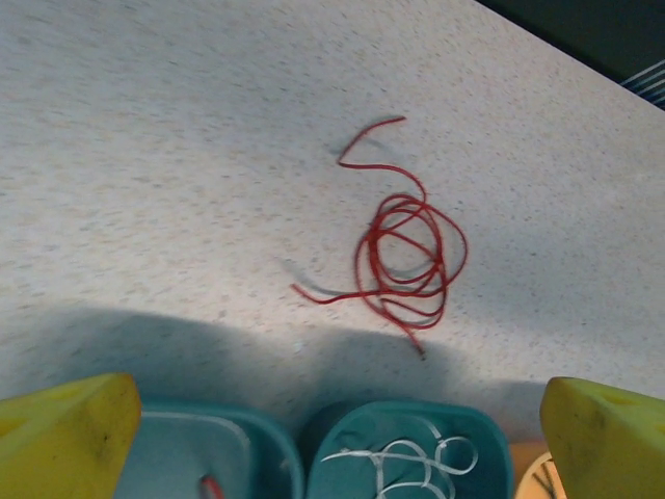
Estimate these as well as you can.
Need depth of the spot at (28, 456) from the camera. 63 mm
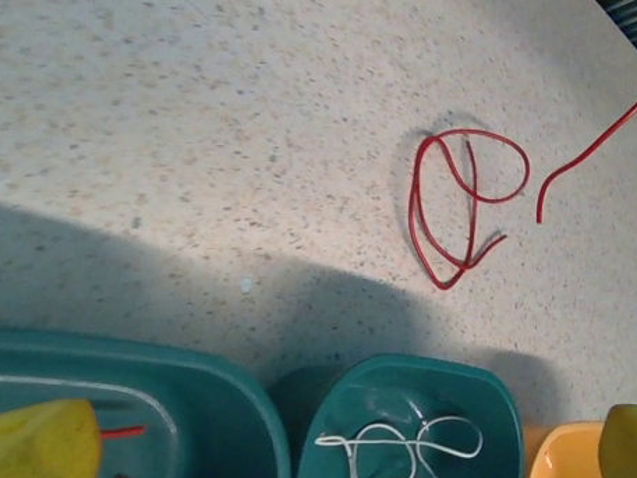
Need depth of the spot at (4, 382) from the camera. 206 mm
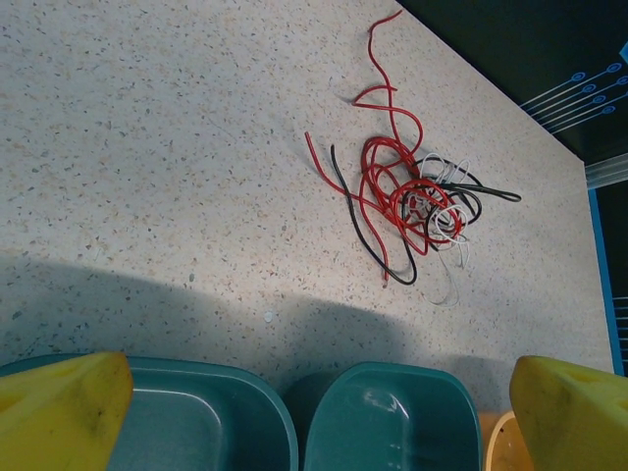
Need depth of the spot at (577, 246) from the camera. 646 mm
